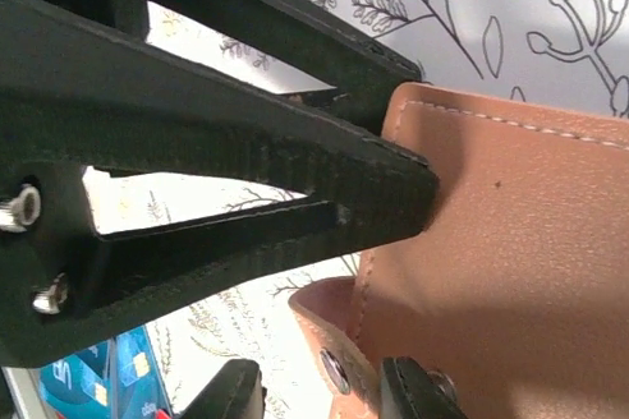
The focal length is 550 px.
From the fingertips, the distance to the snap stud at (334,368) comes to 0.013 m.
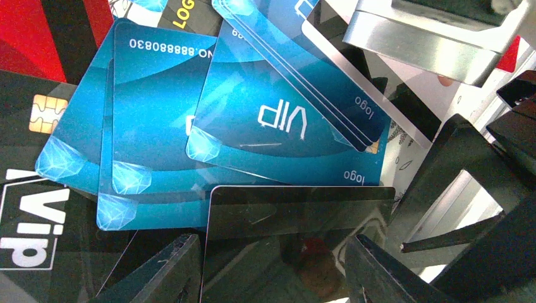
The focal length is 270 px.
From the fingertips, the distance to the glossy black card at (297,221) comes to 0.016 m.
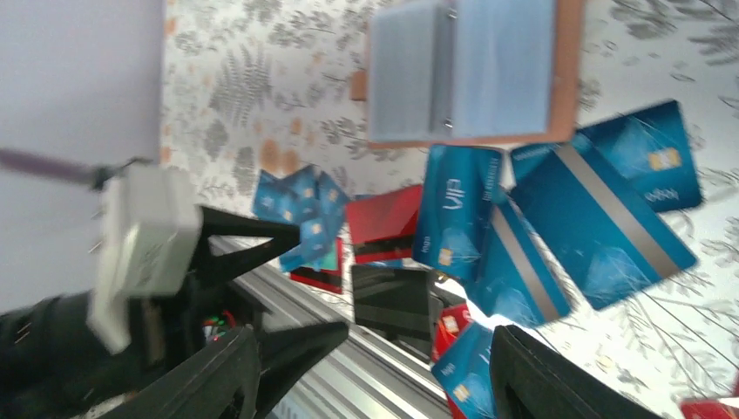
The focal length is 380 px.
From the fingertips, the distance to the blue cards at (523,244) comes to 0.163 m.
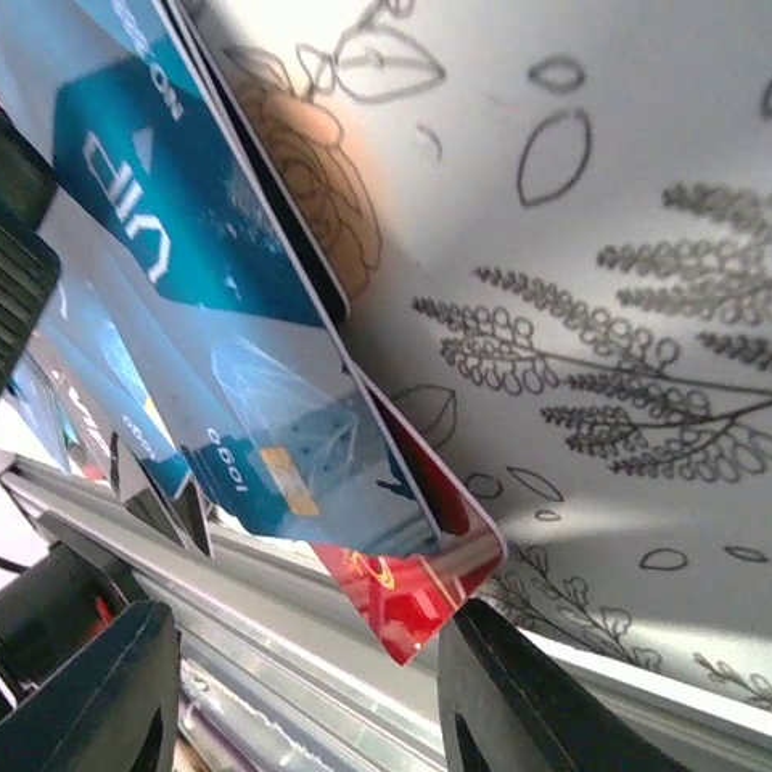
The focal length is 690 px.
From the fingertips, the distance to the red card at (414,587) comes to 0.015 m.
